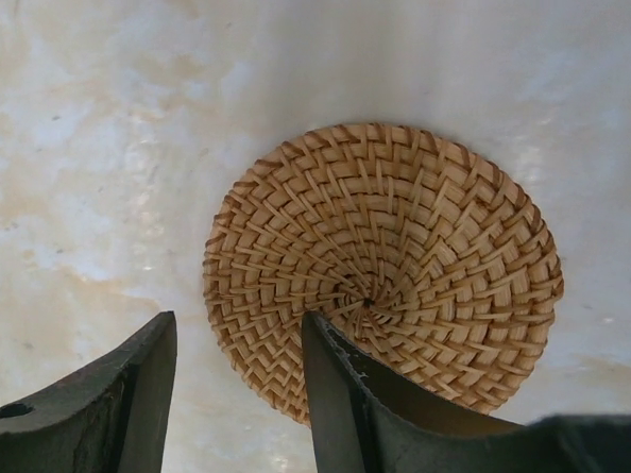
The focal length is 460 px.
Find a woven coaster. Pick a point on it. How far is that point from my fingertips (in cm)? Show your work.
Where the fingertips would meet: pixel (238, 322), depth ≈ 14.9 cm
Woven coaster: pixel (380, 231), depth ≈ 13.5 cm
Ahead = object depth - fingertip depth = 13.5 - 14.9 = -1.4 cm
Right of the fingertips ≈ 4.2 cm
Down from the fingertips ≈ -2.8 cm
Straight-line distance = √(ahead² + right² + down²) = √((-1.4)² + 4.2² + (-2.8)²) = 5.2 cm
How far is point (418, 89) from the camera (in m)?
0.126
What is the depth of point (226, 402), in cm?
17.9
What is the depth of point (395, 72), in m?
0.127
